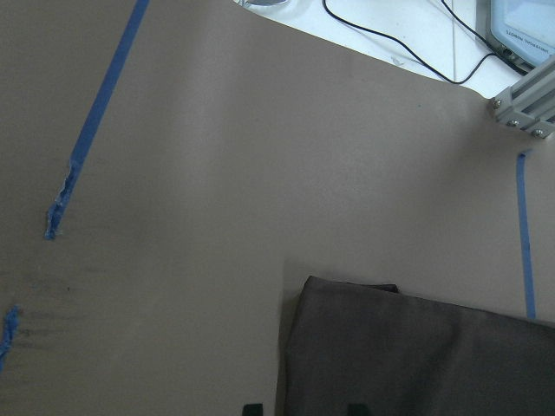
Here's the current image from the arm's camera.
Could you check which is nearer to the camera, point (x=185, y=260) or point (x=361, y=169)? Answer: Point (x=185, y=260).
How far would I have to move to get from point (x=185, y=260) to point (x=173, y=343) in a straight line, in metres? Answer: 0.057 metres.
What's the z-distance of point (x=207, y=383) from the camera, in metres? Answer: 0.267 metres.
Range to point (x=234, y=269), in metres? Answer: 0.299 metres.
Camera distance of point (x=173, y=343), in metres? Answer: 0.270 metres.
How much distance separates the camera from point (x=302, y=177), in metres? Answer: 0.343 metres.
